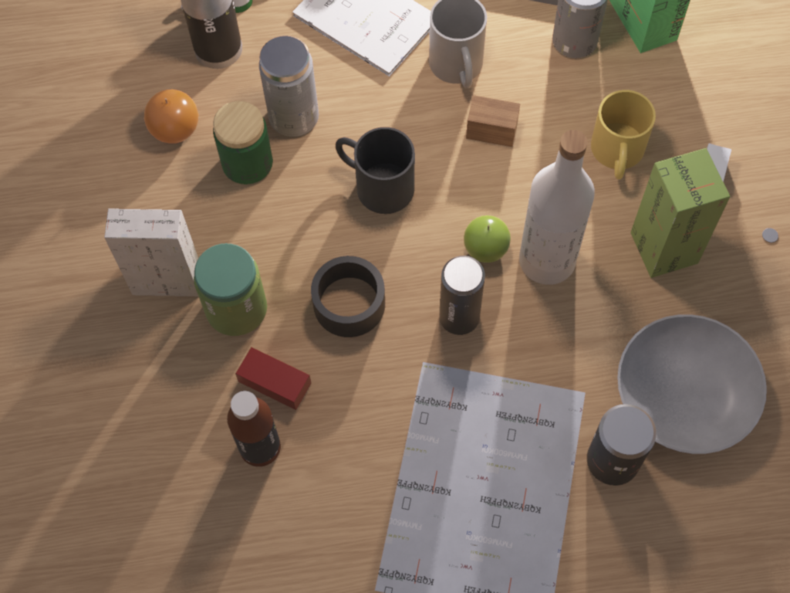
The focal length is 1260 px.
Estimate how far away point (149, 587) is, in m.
1.513
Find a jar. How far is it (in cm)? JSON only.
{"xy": [242, 142], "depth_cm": 163.6}
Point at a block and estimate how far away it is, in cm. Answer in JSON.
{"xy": [273, 378], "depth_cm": 158.6}
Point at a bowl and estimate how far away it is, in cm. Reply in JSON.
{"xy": [693, 382], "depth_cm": 160.6}
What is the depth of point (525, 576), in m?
1.513
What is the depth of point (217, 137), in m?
1.648
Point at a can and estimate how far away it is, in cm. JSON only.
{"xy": [621, 445], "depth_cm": 145.1}
